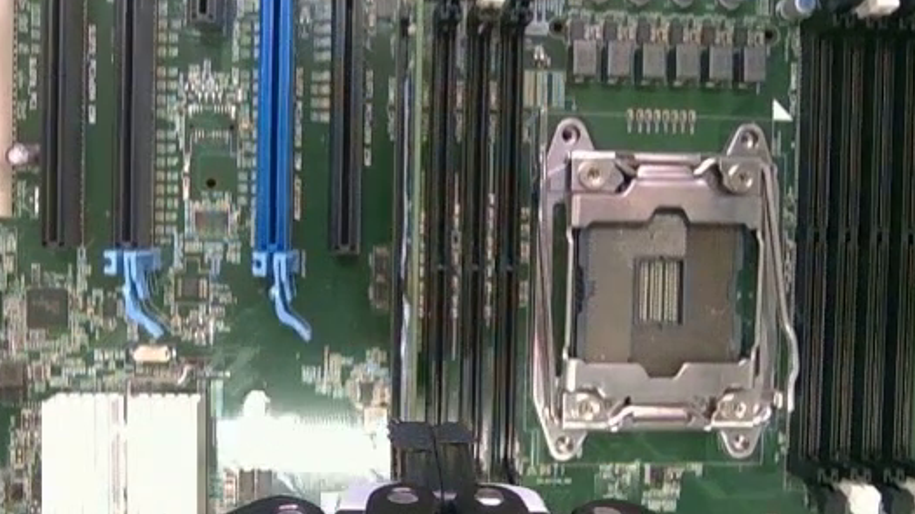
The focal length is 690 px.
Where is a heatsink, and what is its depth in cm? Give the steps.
Pixel: (119, 455)
Edge pixels: (42, 472), (201, 472)
Apparent size = 201 − 42 = 159 px
Physical size ≈ 4.4 cm
Distance from the camera = focal length × physical size / apparent size = 690 × 4.4 / 159 = 19.1 cm
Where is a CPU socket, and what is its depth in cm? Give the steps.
Pixel: (670, 291)
Edge pixels: (664, 154), (664, 429)
Apparent size = 429 − 154 = 275 px
Physical size ≈ 8.3 cm
Distance from the camera = focal length × physical size / apparent size = 690 × 8.3 / 275 = 20.8 cm
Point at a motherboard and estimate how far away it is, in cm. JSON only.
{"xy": [297, 126], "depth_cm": 20.4}
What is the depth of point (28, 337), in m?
0.201
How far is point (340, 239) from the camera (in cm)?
20.2
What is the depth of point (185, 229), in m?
0.203
